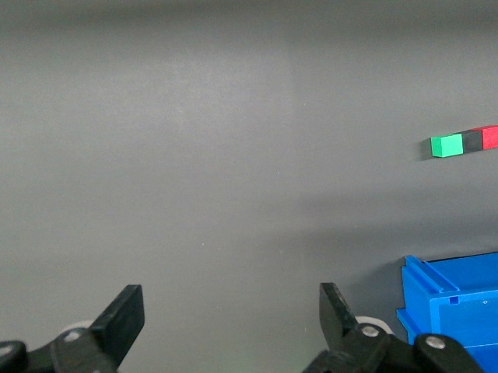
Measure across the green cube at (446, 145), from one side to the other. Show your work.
Physical size ≈ 3.5 cm
Edge pixels: (445, 135), (448, 155)
Size in the image = √((448 − 445)² + (155 − 135)²) = 20 px
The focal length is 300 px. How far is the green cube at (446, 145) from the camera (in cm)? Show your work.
Depth = focal length × physical size ÷ size in the image = 300 × 3.5 ÷ 20 = 52.5 cm
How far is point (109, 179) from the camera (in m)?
0.600
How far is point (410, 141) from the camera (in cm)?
55.6
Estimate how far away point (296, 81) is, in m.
0.546
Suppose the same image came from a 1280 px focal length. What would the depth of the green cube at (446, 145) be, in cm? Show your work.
Depth = focal length × physical size ÷ size in the image = 1280 × 3.5 ÷ 20 = 224.0 cm
